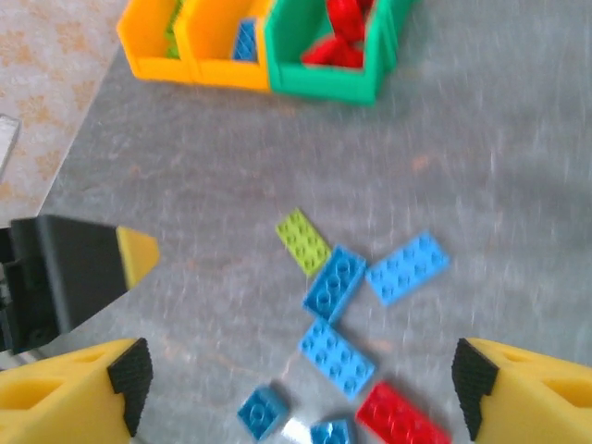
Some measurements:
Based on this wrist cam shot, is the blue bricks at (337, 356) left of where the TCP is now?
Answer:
no
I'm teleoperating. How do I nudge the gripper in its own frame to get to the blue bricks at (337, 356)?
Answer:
3.1 centimetres to the right, then 16.4 centimetres down, then 15.3 centimetres forward
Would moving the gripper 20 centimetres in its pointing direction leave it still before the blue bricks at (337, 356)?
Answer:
no
